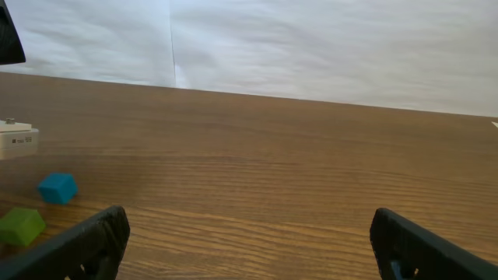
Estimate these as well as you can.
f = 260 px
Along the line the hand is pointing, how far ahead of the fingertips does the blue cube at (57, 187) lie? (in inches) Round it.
6 in
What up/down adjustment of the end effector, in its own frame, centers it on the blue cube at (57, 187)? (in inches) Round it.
5 in down
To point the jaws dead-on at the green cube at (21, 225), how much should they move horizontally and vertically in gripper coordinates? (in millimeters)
229 mm left, 120 mm down
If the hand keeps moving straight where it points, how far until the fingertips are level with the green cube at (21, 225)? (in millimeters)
106 mm
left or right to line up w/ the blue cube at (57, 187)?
Left
